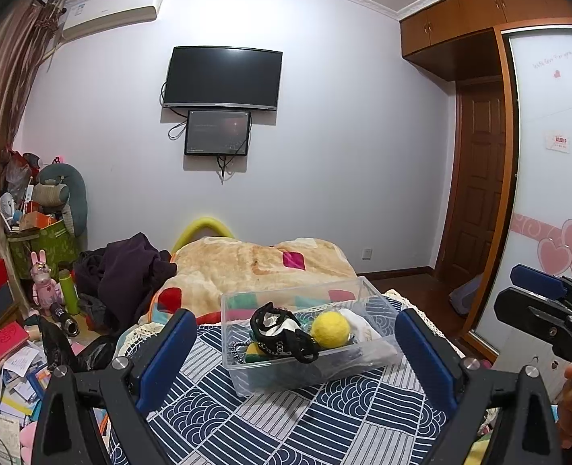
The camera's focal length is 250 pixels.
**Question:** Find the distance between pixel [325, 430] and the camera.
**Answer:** 22cm

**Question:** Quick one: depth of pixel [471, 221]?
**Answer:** 174cm

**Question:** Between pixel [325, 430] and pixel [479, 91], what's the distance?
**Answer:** 261cm

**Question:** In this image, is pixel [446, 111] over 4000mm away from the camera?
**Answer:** No

